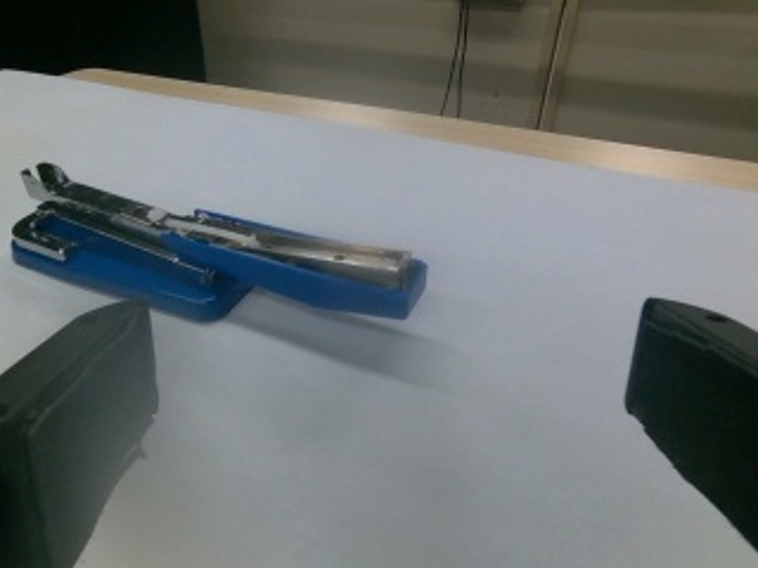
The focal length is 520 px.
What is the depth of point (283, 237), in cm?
21.3
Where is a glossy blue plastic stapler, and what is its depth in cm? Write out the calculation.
Pixel: (185, 263)
Edge pixels: (201, 320), (226, 217)
Size in pixels = sqrt((226 - 201)^2 + (320 - 217)^2) = 106 px
Physical size ≈ 4.7 cm
Distance from the camera = focal length * physical size / size in pixels = 520 * 4.7 / 106 = 23.1 cm
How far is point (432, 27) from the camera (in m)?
1.334
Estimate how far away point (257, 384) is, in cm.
19.6
